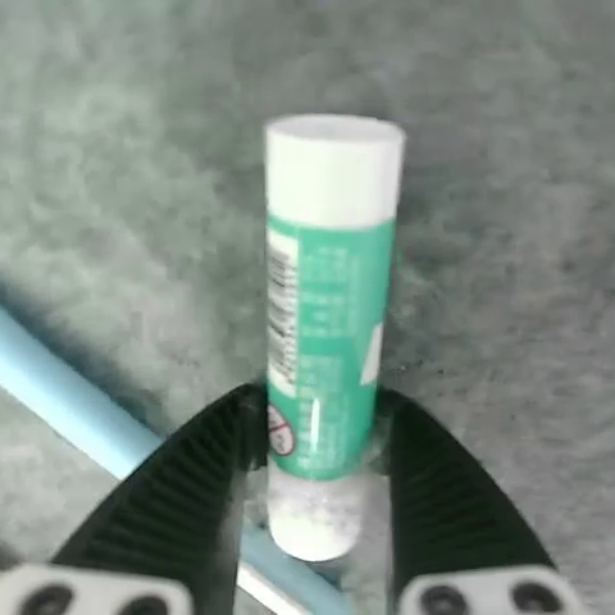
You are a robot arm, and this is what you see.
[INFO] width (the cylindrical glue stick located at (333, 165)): 20 millimeters
